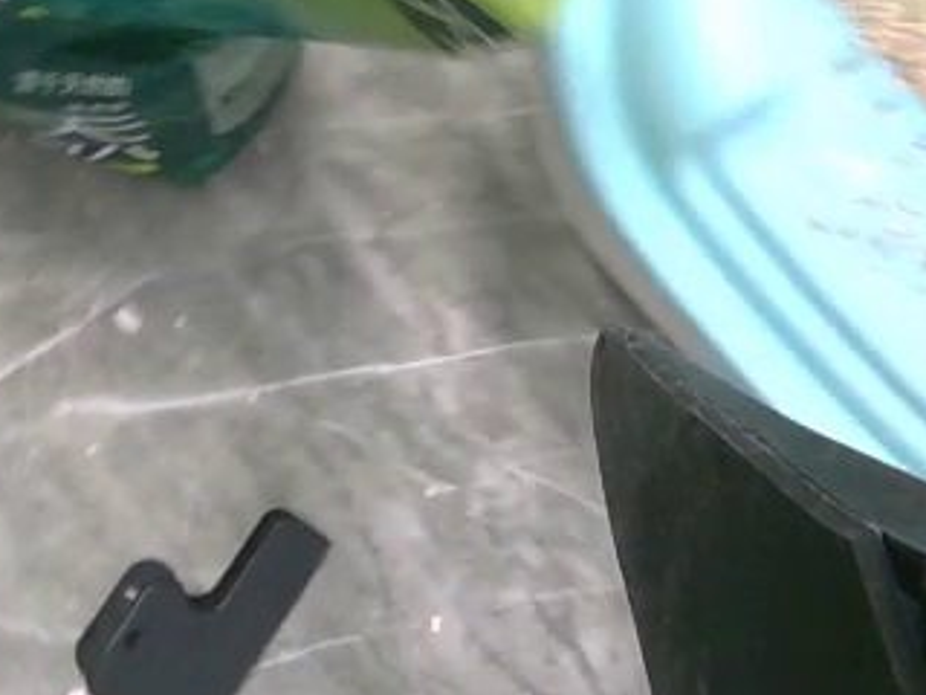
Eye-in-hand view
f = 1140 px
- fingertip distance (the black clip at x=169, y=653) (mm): 190
